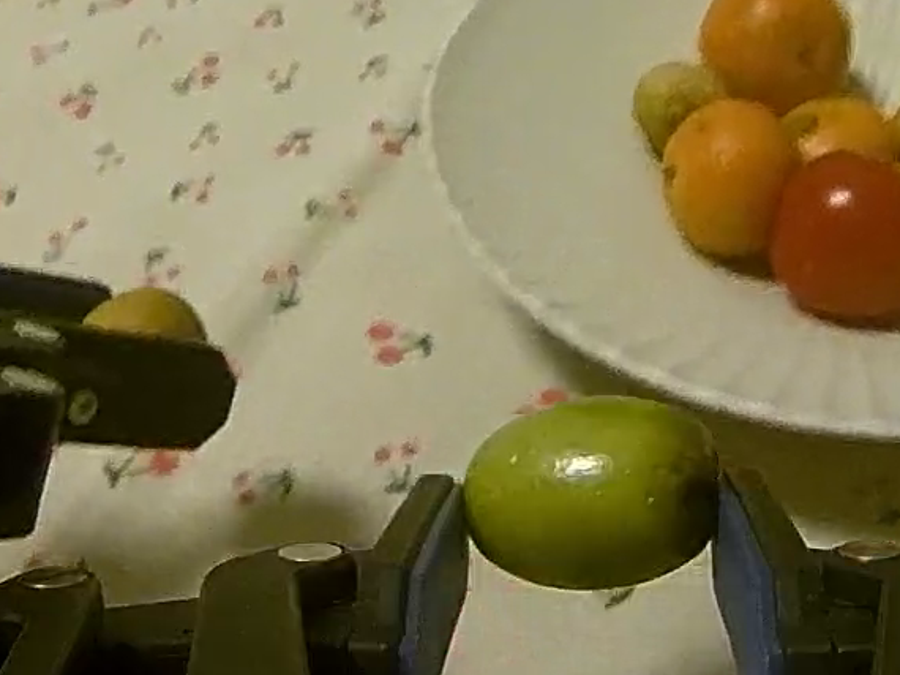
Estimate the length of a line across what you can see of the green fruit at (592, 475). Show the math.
True size ~ 2.3 cm
Endpoints: (592, 397), (592, 590)
Apparent size = 590 - 397 = 193 px
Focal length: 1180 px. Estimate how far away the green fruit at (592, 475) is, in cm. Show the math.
Depth = focal length * true size / apparent size = 1180 * 2.3 / 193 = 14.1 cm
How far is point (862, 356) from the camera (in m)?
0.248
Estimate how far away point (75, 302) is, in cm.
19.5
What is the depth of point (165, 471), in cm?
25.1
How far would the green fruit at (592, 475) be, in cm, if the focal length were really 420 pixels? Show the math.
Depth = focal length * true size / apparent size = 420 * 2.3 / 193 = 5.0 cm
